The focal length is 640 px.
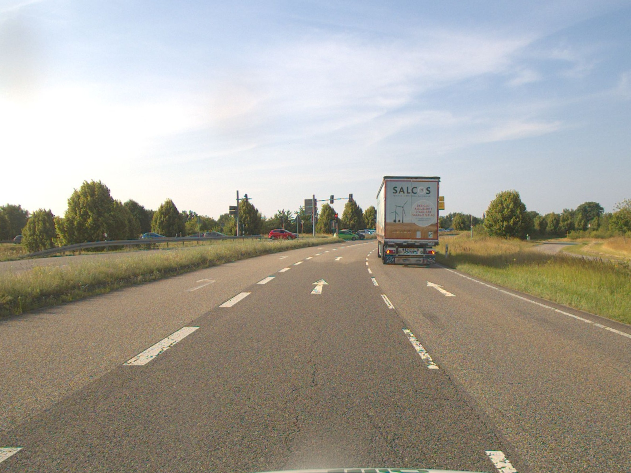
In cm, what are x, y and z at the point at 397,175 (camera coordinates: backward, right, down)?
(-2906, 376, -264)

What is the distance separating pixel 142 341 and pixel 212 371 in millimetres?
2425

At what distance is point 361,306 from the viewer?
44.3 ft

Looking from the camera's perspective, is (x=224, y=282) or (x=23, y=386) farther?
(x=224, y=282)

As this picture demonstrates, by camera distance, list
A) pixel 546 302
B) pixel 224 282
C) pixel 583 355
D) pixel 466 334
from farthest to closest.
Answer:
1. pixel 224 282
2. pixel 546 302
3. pixel 466 334
4. pixel 583 355

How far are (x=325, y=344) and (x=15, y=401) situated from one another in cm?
405

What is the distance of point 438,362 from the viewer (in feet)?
25.1

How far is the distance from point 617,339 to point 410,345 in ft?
10.9

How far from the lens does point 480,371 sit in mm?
7123

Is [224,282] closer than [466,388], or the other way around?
[466,388]

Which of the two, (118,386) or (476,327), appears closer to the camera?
(118,386)

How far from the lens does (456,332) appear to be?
33.1 ft

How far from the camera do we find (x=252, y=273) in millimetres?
24013

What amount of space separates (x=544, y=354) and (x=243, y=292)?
31.4 ft

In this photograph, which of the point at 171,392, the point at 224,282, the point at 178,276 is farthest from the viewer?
the point at 178,276

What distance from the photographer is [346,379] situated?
22.0 feet

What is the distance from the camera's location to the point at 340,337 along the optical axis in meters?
9.46

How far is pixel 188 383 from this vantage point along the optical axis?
653cm

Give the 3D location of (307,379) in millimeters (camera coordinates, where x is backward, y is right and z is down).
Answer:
(-6726, -87, 1435)

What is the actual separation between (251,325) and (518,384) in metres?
5.26

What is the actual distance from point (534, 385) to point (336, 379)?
205cm

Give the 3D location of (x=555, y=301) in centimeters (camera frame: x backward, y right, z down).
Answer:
(-1482, 568, 147)

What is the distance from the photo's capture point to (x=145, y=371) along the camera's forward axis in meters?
7.20
